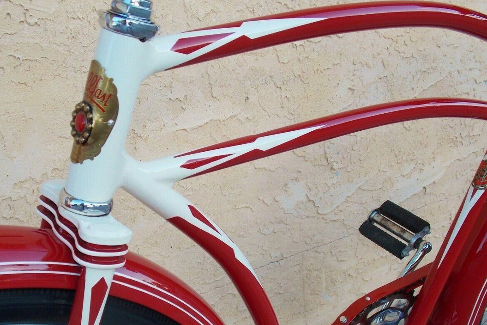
Q: What's the 3D distance the pedal seen at (x=395, y=229) to the black rubber pedal block seen at (x=382, y=239)? Roughly is fine. Reply in plain English.
A: I get 24 millimetres.
